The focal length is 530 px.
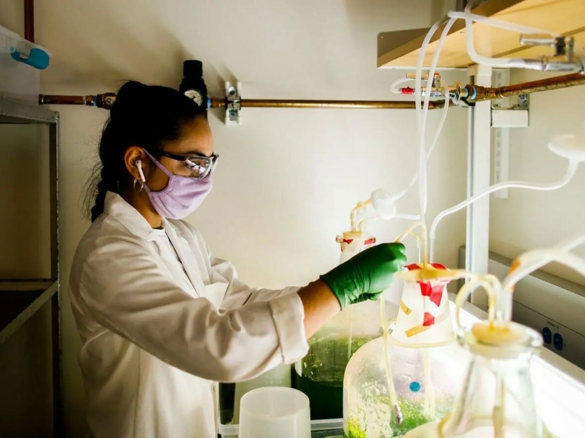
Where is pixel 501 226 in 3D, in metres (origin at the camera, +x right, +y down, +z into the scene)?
(0.69, 0.03, 1.79)

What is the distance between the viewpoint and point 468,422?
681 mm

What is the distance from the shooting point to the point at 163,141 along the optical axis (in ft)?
4.06

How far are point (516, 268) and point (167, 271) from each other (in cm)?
76

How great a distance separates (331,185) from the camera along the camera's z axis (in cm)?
181

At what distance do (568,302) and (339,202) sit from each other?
0.76 m

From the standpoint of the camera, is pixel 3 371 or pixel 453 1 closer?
pixel 453 1

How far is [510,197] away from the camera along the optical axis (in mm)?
1726

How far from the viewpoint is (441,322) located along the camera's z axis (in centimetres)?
94

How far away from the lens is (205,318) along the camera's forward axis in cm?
97

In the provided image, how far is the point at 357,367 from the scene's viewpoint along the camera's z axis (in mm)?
1065

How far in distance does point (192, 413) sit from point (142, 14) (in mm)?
1209

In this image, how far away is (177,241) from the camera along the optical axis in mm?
1371

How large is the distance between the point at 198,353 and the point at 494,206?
1.26m

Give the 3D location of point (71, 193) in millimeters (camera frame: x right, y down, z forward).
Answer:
(-713, -83, 1699)

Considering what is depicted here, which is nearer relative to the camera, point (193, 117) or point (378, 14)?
point (193, 117)

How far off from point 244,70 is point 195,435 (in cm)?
111

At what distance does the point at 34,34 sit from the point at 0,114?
56cm

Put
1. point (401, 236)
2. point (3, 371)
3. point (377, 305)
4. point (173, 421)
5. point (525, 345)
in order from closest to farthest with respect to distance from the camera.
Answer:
point (525, 345)
point (401, 236)
point (173, 421)
point (377, 305)
point (3, 371)

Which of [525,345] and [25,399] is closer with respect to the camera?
[525,345]

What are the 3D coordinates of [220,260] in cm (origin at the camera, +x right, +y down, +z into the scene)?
(-22, 12, 159)

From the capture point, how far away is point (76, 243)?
1.71 metres

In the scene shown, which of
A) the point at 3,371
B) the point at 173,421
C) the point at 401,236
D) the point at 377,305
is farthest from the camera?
the point at 3,371
